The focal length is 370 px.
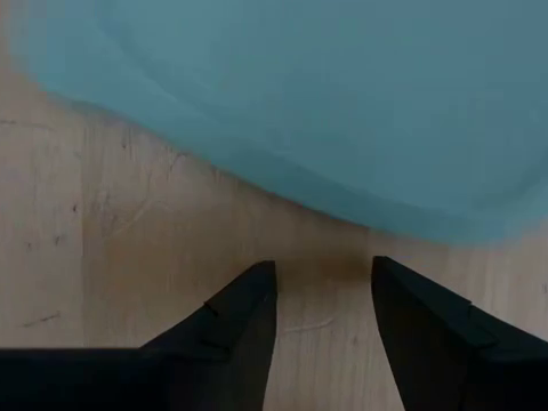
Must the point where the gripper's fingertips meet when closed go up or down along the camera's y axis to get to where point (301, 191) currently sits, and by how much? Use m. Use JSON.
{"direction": "up", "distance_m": 0.023}

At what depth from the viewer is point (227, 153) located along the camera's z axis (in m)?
0.099

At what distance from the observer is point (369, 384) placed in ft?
0.355

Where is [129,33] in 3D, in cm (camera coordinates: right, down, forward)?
(-3.7, -4.4, 9.5)

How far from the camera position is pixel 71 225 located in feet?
0.324

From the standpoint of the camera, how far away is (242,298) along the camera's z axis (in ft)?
0.247

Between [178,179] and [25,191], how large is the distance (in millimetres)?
39

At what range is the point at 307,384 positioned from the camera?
0.351 ft

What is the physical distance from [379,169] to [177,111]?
0.057 metres

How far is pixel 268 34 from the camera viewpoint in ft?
0.318

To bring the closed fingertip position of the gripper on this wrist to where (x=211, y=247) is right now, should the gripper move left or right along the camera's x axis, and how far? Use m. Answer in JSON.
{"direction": "left", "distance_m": 0.031}

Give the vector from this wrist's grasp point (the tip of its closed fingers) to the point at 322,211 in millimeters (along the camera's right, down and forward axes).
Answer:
(-1, -18, -6)

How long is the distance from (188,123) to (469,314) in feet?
0.257

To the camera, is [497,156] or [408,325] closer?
[408,325]

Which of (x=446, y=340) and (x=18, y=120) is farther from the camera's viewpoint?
(x=18, y=120)

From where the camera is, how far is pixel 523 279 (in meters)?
0.108

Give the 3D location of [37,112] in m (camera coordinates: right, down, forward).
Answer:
(-0.060, -0.024, 0.095)

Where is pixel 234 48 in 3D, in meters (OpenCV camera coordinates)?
(-0.010, -0.041, 0.097)

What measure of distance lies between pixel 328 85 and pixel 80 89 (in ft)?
0.210

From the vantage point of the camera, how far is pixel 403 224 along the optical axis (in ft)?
0.338

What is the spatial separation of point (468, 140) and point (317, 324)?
67 mm

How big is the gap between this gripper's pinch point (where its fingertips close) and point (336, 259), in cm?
0.7

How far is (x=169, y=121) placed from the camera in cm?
9.8

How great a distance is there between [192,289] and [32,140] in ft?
0.184

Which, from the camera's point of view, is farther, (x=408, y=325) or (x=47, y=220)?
(x=47, y=220)
